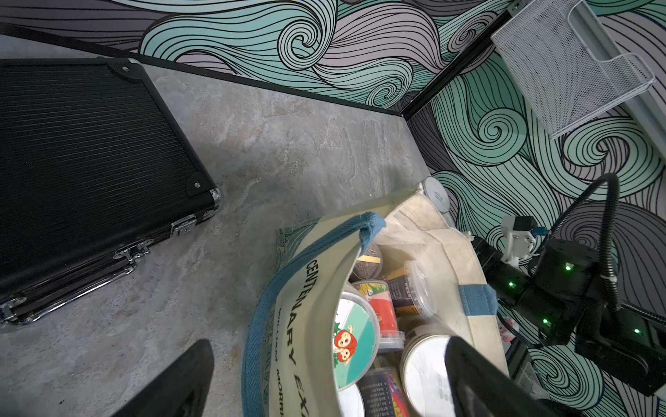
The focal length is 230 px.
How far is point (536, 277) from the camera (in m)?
0.351
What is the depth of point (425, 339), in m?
0.253
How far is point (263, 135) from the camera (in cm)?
45.0
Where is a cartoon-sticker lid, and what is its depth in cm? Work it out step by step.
Position in the image: (355, 322)
Endpoints: (354, 382), (357, 291)
Apparent size = sqrt((357 - 354)**2 + (382 - 291)**2) = 91 px
Physical size ~ 7.9 cm
Distance = focal length * physical size / apparent size = 230 * 7.9 / 91 = 20.0 cm
